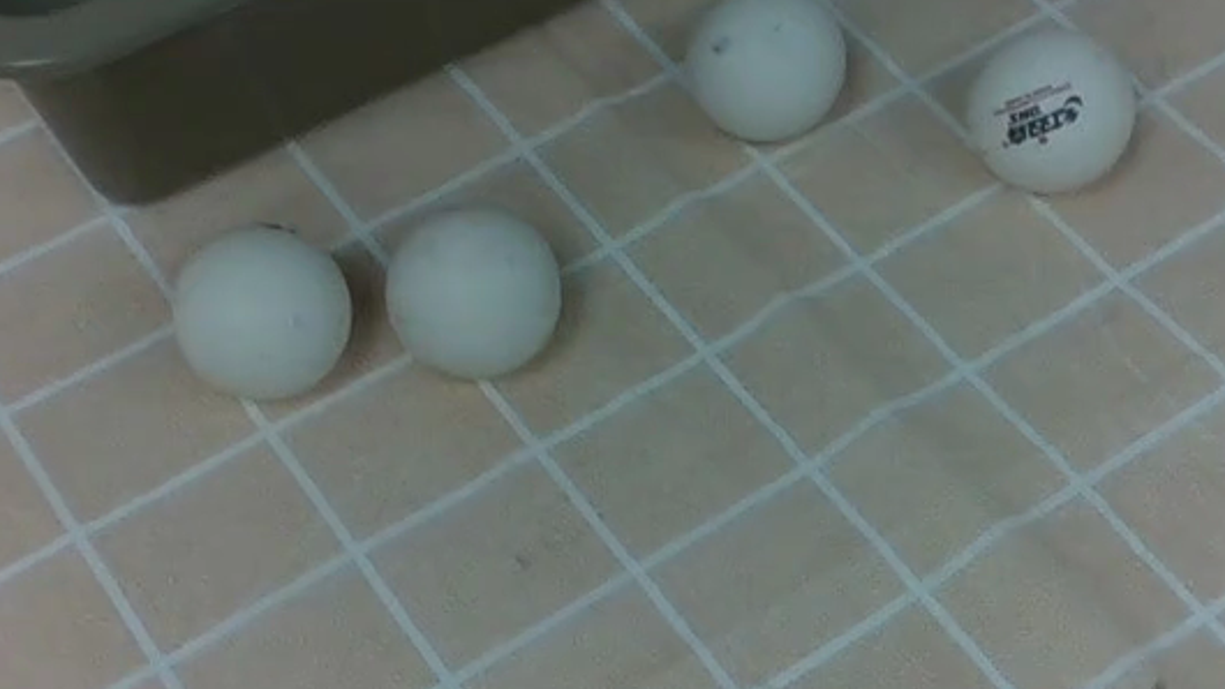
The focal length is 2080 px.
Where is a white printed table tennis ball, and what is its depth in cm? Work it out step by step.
Location: (262, 290)
Edge pixels: (174, 313), (350, 313)
Apparent span = 350 − 174 = 176 px
Physical span ≈ 3.8 cm
Depth = focal length × physical span ÷ apparent span = 2080 × 3.8 ÷ 176 = 44.9 cm
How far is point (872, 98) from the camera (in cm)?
54.1
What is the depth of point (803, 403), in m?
0.483
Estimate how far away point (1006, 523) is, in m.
0.464
